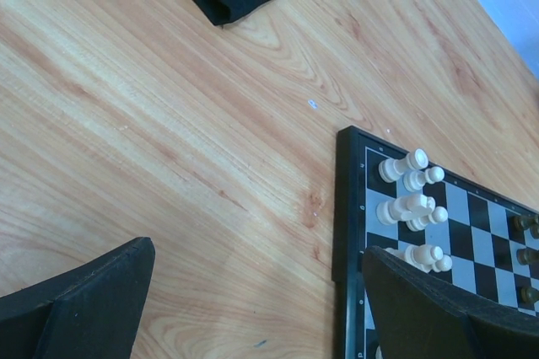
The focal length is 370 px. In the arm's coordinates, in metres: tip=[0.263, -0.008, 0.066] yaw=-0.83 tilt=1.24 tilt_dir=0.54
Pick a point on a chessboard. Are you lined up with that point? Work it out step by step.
Chessboard: pixel (479, 238)
Where the gripper would land if it went straight down: (202, 268)
Error right in the image ≈ 0.249 m
Error up in the image ≈ 0.046 m
Image right, in the arm's axes = (cos(yaw), sin(yaw)) = (cos(-0.83), sin(-0.83)) = (0.675, -0.738)
Image up, in the arm's axes = (-sin(yaw), cos(yaw)) = (0.738, 0.675)
Move = error right × image right + error up × image up = 0.249 × (0.675, -0.738) + 0.046 × (0.738, 0.675) = (0.202, -0.153) m
New position = tip + move = (0.263, -0.008) + (0.202, -0.153) = (0.465, -0.161) m
Distance to move = √(0.202² + (-0.153)²) = 0.253 m
Lined up (within 0.02 m)? 0.253 ≥ 0.02, so no
